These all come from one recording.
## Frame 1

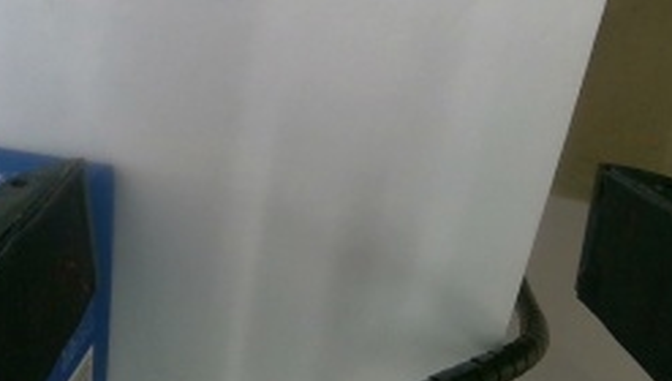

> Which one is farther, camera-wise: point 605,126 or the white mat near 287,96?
Point 605,126.
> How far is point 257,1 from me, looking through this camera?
17.4 centimetres.
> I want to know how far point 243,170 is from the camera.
19.0 centimetres.
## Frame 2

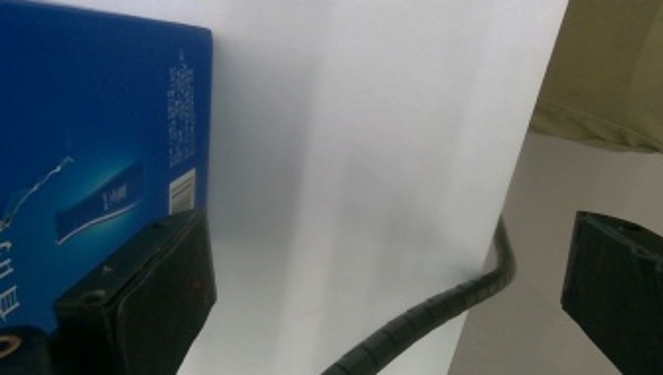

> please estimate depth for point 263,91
18.9 centimetres.
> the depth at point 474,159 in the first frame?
19.2 centimetres.
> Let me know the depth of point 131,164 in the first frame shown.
18.8 centimetres.
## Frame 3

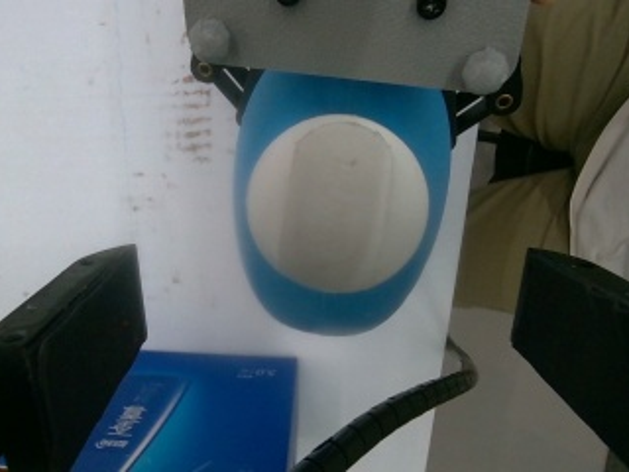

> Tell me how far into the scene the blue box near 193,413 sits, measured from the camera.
32.6 centimetres.
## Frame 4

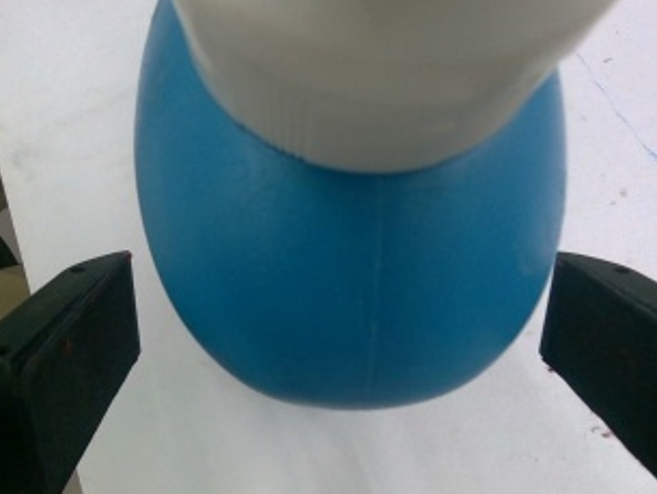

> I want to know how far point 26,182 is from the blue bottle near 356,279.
23.4 centimetres.
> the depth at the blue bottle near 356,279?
4.3 centimetres.
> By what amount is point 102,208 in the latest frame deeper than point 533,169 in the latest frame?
17.1 centimetres.
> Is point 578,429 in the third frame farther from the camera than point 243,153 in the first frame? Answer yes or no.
Yes.
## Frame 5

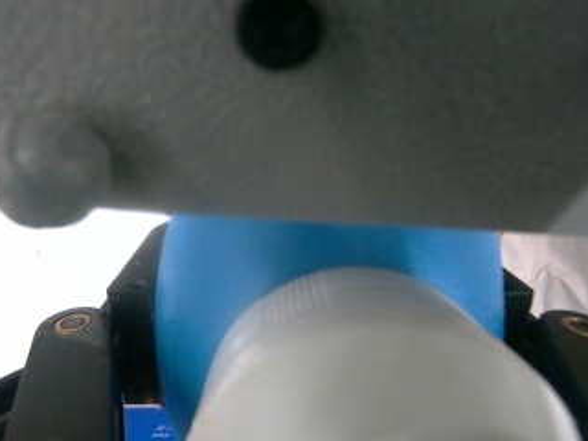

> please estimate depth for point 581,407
6.7 centimetres.
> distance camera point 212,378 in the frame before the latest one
20.1 centimetres.
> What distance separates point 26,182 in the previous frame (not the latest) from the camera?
21.9 centimetres.
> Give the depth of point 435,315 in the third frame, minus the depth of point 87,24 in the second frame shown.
30.1 centimetres.
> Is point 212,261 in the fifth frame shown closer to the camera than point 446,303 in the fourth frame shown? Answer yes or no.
No.
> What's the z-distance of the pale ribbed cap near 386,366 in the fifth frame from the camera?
5.5 centimetres.
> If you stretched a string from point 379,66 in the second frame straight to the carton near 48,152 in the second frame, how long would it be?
12.6 centimetres.
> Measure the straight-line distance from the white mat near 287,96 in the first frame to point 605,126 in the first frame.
20.6 centimetres.
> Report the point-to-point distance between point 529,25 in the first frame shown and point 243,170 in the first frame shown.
9.8 centimetres.
